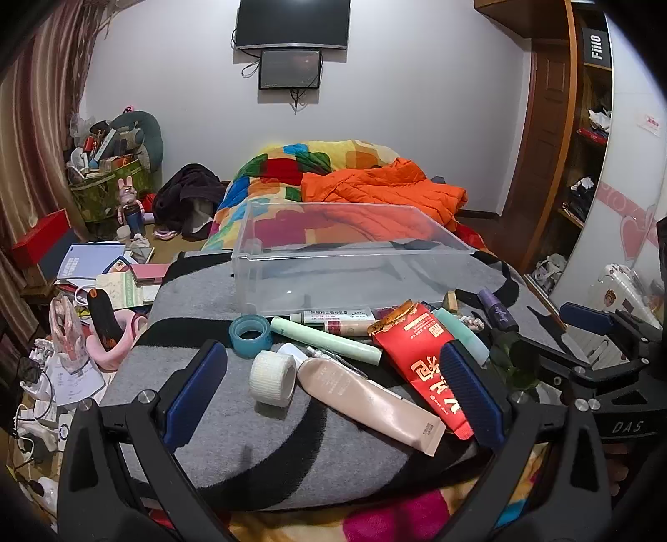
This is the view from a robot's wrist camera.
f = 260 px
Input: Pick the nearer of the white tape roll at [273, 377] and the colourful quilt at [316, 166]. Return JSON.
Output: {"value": "white tape roll"}
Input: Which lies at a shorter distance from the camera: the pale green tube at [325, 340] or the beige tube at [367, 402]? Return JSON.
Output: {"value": "beige tube"}
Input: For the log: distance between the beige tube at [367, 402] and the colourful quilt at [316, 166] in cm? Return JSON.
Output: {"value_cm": 90.6}
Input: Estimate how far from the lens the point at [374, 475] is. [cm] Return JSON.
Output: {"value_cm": 12.7}
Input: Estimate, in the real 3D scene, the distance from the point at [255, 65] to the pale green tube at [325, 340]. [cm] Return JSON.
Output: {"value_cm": 182.1}
